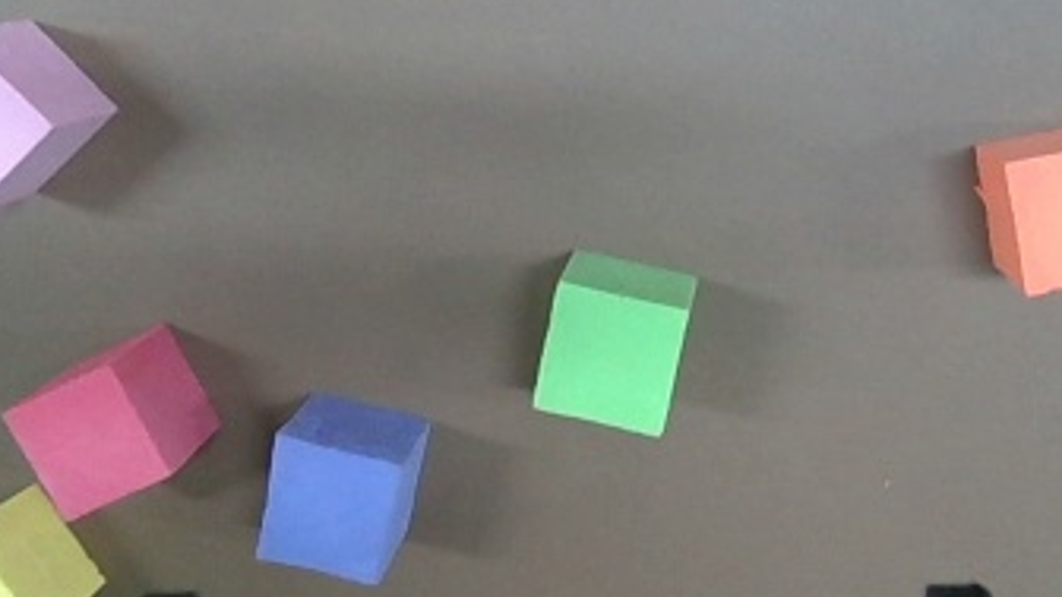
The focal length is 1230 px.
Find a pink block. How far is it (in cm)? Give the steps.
Position in the image: (124, 415)
Endpoints: (85, 366), (144, 484)
Size in the image = √((144 - 85)² + (484 - 366)²) = 132 px
Physical size ≈ 6.0 cm
Depth = focal length × physical size / size in the image = 1230 × 6.0 / 132 = 55.9 cm
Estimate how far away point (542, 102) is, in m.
0.576
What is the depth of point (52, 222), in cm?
60.1
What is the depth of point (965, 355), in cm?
58.2
